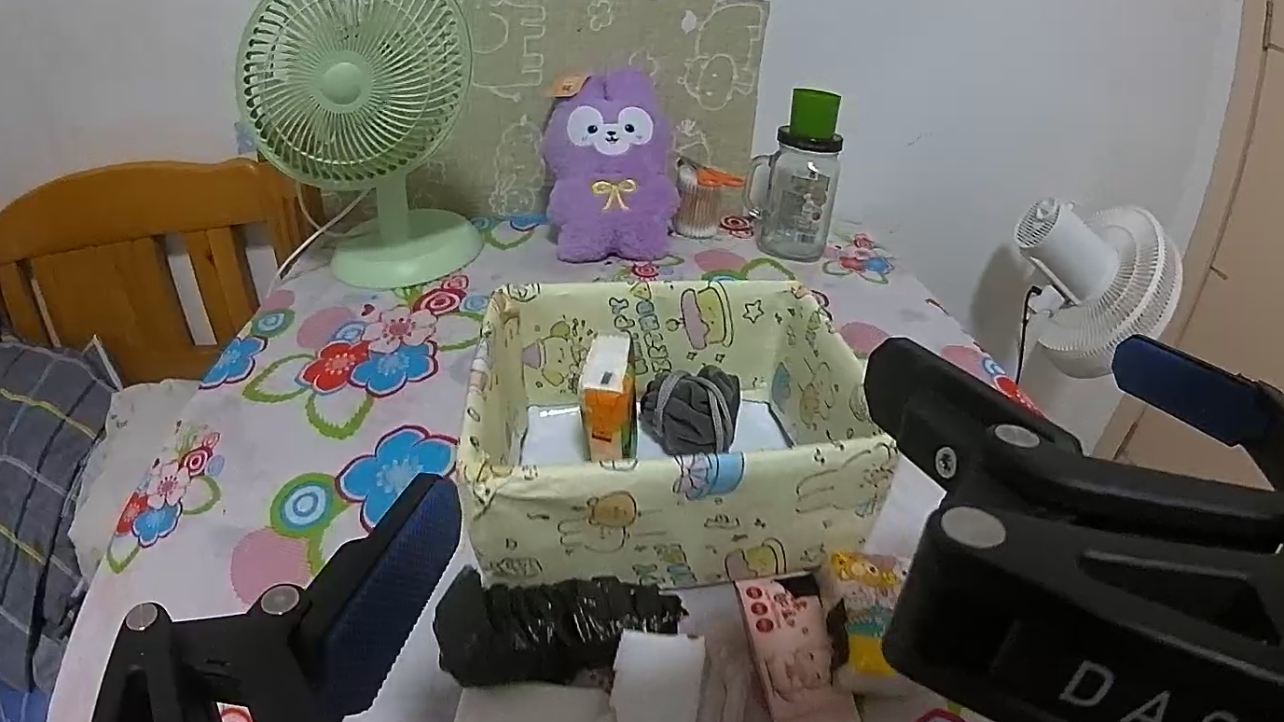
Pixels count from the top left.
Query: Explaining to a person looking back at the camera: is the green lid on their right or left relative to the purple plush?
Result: left
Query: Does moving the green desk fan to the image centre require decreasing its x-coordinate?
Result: no
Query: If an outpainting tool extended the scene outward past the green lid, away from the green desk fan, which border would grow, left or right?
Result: right
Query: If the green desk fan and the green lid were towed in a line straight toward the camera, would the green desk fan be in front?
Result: yes
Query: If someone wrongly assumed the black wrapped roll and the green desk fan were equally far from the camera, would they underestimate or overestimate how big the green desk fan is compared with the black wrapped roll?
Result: underestimate
